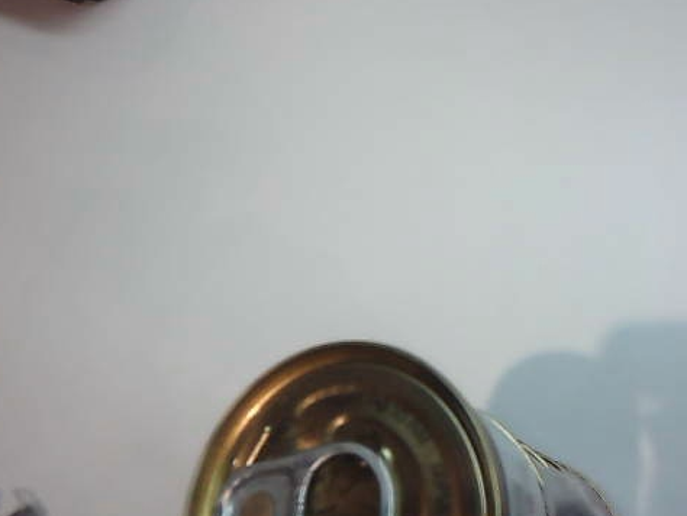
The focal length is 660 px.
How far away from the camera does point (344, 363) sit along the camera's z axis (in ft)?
0.37

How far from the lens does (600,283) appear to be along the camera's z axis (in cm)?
27.0

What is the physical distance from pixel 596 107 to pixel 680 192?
5.7cm

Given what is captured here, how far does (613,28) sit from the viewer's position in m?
0.31

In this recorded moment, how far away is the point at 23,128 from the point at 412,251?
36.1cm

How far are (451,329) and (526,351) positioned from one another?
0.114 ft

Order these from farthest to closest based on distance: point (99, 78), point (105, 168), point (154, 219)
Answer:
point (99, 78) > point (105, 168) > point (154, 219)

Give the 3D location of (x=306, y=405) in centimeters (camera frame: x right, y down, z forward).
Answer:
(-0.6, 2.5, 11.2)

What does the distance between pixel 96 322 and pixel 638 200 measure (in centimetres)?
30.8

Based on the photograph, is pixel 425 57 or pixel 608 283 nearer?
pixel 608 283

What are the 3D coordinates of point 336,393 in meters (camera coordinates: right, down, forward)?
(-0.001, 0.023, 0.110)

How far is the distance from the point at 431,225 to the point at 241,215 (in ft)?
0.39

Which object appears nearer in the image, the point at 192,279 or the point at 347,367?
the point at 347,367

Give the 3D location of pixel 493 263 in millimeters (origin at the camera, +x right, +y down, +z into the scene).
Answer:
(68, 2, 295)

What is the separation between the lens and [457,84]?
1.118 feet

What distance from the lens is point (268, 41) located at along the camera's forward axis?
1.388 ft

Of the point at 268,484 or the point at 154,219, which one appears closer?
the point at 268,484

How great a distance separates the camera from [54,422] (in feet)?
1.28

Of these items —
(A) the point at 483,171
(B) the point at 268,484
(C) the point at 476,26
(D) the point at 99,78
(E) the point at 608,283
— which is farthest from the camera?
(D) the point at 99,78

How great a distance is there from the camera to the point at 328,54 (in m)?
0.39

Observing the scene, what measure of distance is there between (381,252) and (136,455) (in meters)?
0.17

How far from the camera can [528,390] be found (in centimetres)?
26.9

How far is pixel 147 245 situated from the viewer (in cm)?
40.8
